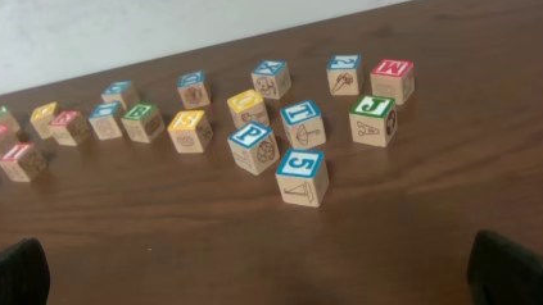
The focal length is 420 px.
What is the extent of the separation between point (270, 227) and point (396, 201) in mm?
92

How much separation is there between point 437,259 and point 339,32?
1.178 ft

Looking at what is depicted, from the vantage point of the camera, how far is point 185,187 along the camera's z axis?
1.210 ft

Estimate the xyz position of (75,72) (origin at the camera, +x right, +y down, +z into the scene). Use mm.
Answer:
(-309, -126, 631)

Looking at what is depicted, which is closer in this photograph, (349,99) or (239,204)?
(239,204)

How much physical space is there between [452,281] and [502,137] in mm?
140

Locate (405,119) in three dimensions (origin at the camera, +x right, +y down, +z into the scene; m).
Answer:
(0.118, -0.030, 0.375)

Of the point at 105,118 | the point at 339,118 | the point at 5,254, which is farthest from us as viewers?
the point at 105,118

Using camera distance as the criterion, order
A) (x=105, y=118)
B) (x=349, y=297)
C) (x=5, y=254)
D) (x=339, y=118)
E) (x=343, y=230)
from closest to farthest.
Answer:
(x=5, y=254) < (x=349, y=297) < (x=343, y=230) < (x=339, y=118) < (x=105, y=118)

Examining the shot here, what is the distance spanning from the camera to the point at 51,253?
1.125 ft

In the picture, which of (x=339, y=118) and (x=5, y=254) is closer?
(x=5, y=254)

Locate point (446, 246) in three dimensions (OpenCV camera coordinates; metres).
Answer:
(0.108, 0.058, 0.269)

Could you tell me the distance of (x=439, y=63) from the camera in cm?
43.4

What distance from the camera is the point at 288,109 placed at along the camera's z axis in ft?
1.22

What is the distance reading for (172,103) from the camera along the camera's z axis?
0.50 metres

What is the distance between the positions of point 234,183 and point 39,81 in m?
0.46

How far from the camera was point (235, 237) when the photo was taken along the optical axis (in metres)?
0.31

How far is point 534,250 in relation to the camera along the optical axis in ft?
0.83

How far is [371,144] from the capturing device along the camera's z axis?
35.8cm

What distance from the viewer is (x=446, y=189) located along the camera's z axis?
0.999 ft

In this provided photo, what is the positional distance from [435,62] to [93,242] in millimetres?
374

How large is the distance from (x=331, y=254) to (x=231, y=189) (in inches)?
4.27

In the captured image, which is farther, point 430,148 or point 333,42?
point 333,42
